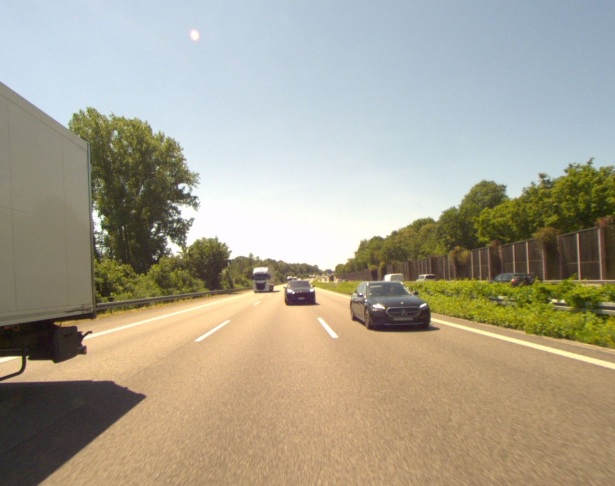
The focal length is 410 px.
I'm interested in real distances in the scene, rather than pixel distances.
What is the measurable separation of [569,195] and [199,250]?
4233 centimetres

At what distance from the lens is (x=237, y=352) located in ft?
31.6

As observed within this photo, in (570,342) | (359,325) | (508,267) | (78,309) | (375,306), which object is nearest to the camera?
(78,309)

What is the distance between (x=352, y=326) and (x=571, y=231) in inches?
1890

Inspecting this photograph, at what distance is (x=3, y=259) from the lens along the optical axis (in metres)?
4.65

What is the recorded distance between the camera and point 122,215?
71.0 m

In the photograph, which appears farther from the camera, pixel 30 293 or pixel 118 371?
pixel 118 371

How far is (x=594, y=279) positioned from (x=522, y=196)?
15763 millimetres

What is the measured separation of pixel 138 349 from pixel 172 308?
17963 mm

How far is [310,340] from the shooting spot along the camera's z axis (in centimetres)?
1105

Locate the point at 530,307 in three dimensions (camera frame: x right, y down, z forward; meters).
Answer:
(6.98, 2.08, 13.14)

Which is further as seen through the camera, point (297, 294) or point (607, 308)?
point (297, 294)

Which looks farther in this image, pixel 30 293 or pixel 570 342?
pixel 570 342

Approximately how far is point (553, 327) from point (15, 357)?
11613mm

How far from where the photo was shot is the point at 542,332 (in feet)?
34.0

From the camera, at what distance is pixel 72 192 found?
6.37 m

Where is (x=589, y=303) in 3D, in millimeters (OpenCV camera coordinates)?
(7074, 1579, 10610)

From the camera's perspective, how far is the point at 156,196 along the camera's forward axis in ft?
257

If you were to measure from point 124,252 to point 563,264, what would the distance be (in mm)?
68217

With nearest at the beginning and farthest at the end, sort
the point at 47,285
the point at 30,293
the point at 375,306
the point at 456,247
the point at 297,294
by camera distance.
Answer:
the point at 30,293 → the point at 47,285 → the point at 375,306 → the point at 297,294 → the point at 456,247

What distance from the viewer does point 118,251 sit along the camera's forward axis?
3035 inches

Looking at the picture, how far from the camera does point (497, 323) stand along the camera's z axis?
12.6 m

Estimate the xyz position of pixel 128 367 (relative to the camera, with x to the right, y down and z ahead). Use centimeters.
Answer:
(-368, 255, 799)
